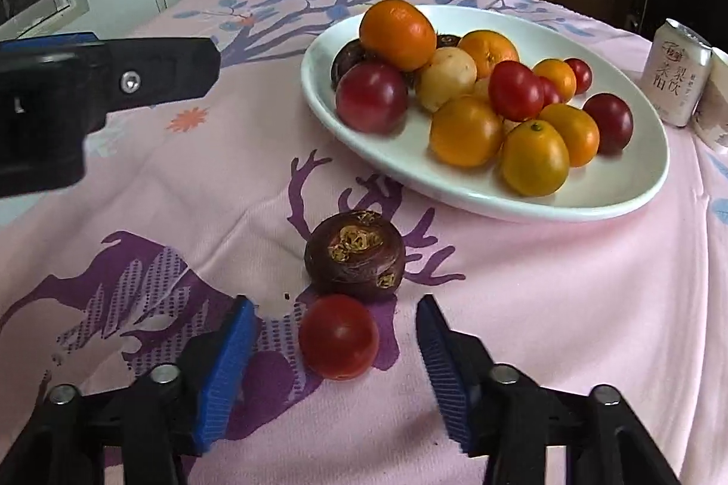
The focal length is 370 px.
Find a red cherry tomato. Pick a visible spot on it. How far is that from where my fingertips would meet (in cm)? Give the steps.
Where the fingertips would meet: pixel (339, 312), depth ≈ 12.9 cm
Red cherry tomato: pixel (338, 345), depth ≈ 11.5 cm
Ahead = object depth - fingertip depth = 11.5 - 12.9 = -1.4 cm
Right of the fingertips ≈ 0.0 cm
Down from the fingertips ≈ 0.8 cm
Total distance = sqrt(ahead^2 + right^2 + down^2) = sqrt((-1.4)^2 + 0.0^2 + 0.8^2) = 1.6 cm
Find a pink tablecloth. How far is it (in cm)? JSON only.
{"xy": [573, 311], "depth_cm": 13.6}
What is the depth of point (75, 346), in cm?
13.7
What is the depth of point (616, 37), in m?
0.337
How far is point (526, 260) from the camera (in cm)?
15.5
